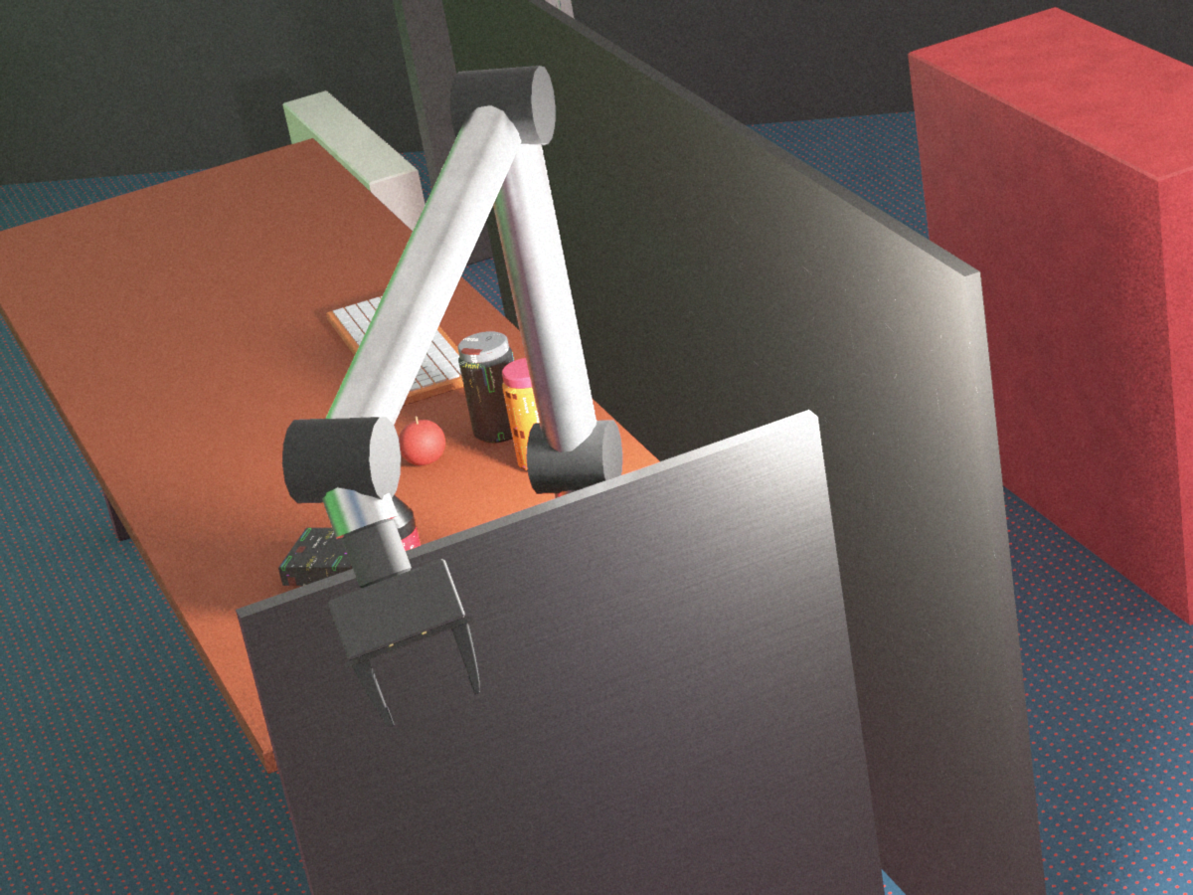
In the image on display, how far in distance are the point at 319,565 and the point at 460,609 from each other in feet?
2.373

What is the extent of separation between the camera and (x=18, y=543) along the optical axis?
5.403 metres

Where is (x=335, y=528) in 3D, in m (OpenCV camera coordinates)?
(-0.253, 0.079, 2.564)

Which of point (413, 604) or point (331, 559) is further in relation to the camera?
point (331, 559)

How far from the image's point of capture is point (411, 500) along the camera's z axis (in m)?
3.412

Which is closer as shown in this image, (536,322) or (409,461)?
(536,322)

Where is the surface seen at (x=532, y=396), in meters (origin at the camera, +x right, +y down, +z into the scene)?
(-0.082, -0.065, 3.363)

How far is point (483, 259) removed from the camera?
630.2 centimetres

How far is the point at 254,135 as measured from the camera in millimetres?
7108

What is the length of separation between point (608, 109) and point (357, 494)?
1.612 m

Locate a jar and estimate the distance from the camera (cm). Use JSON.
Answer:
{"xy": [486, 384], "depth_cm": 347.0}

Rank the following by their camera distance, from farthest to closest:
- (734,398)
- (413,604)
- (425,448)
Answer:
(734,398)
(425,448)
(413,604)

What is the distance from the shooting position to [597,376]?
454.3 cm

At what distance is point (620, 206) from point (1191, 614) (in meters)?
1.194

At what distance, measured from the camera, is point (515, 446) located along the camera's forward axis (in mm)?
3419

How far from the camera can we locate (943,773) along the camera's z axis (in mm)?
3618

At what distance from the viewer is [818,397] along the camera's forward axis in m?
3.605

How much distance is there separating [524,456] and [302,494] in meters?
0.866
